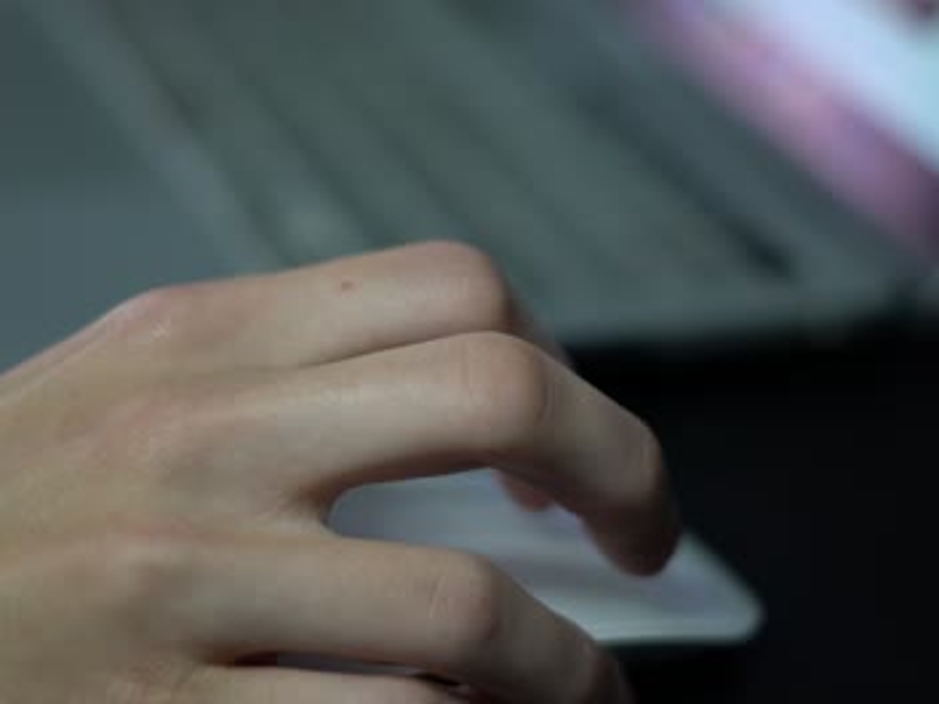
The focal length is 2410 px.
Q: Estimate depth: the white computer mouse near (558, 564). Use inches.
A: about 13 inches
